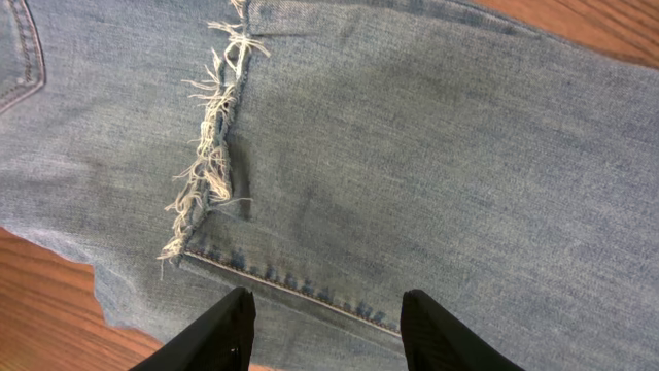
Query: Next: pixel (552, 95) or the frayed hem at (212, 156), which is closer to the camera?
a. pixel (552, 95) b. the frayed hem at (212, 156)
Result: a. pixel (552, 95)
Query: Please report the distance between the lens and pixel (500, 193).
a. 9 cm b. 19 cm
Result: b. 19 cm
Query: is pixel (443, 264) further away than 40 cm from cam
a. Yes b. No
Result: b. No
